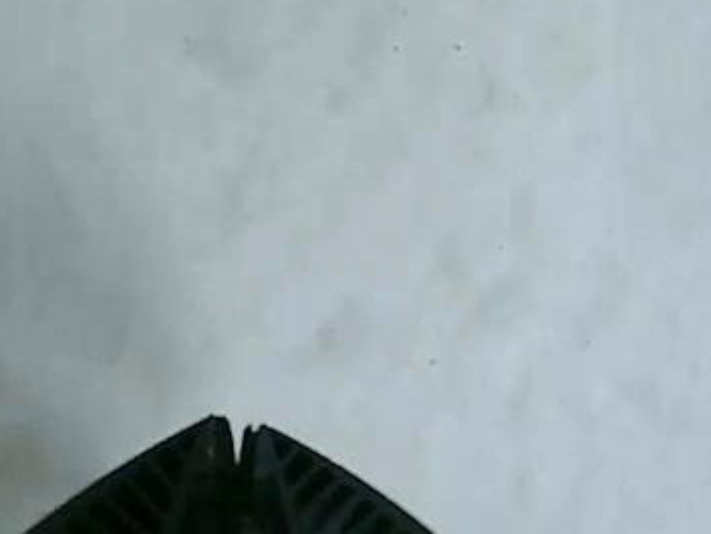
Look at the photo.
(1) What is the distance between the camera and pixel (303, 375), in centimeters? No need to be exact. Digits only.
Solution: 18
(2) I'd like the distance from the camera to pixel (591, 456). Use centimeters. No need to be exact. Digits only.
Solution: 21
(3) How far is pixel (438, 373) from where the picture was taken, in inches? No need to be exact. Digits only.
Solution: 7
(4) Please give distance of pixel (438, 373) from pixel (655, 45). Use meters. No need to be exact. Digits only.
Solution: 0.10
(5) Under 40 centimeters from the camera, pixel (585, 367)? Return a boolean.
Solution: True
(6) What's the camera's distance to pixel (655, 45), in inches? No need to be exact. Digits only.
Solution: 9
